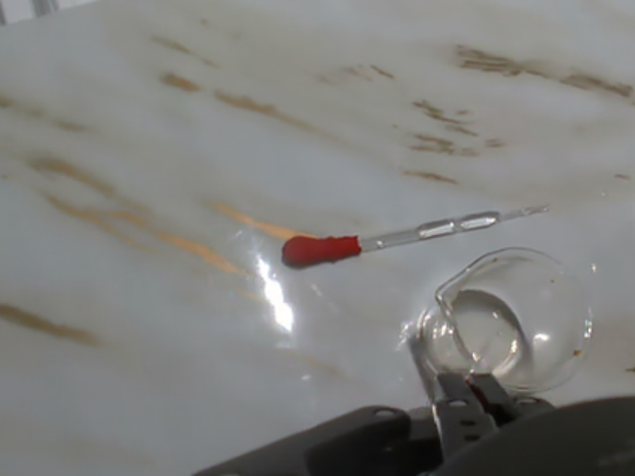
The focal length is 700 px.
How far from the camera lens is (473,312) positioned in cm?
34.8

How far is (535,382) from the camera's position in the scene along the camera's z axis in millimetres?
342

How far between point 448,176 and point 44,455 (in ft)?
0.770

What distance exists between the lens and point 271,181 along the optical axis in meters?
0.358

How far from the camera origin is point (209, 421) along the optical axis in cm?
32.7

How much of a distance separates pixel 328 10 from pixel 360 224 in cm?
12.3

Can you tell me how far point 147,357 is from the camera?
0.332 meters

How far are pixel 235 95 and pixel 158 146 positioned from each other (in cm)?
4.8

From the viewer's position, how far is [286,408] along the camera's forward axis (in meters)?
0.330

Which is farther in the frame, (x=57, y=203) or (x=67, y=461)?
(x=57, y=203)

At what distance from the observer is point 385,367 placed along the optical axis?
1.111 feet

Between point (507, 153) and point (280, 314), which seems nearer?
point (280, 314)

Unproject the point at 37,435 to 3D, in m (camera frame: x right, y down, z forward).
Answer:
(-0.125, 0.088, 0.320)

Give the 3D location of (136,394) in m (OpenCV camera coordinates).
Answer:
(-0.083, 0.072, 0.327)

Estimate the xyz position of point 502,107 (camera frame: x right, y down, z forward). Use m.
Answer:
(0.101, -0.071, 0.378)

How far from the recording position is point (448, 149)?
0.370 meters

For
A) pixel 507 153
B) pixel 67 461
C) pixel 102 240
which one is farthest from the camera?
pixel 507 153

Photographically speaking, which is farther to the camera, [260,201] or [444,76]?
[444,76]

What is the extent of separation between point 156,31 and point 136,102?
42 mm

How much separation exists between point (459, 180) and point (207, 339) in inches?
6.01

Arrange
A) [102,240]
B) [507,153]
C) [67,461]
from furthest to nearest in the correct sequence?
[507,153]
[102,240]
[67,461]

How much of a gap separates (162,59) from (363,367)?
18.9cm

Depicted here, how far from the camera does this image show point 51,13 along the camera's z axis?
372 mm
